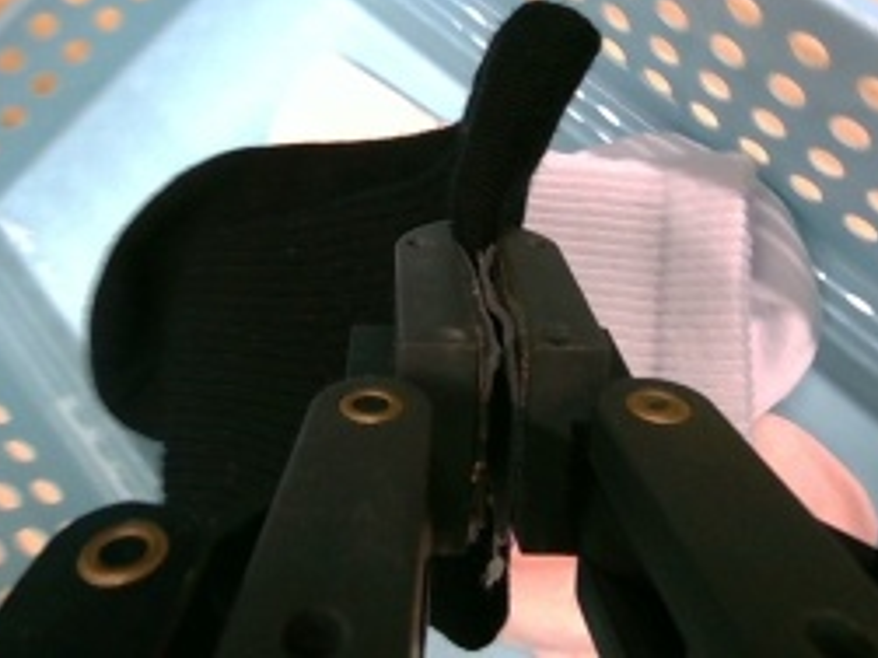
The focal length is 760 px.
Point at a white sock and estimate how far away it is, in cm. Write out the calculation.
Location: (662, 253)
Opposite edges: (607, 145), (783, 394)
Size in the image = √((783 - 607)² + (394 - 145)²) = 305 px
True size ≈ 7.4 cm
Distance = focal length × true size / size in the image = 760 × 7.4 / 305 = 18.4 cm
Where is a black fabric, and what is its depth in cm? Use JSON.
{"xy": [260, 274], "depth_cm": 18.8}
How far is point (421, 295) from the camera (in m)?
0.09
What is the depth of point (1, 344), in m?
0.24
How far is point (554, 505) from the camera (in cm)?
7.9
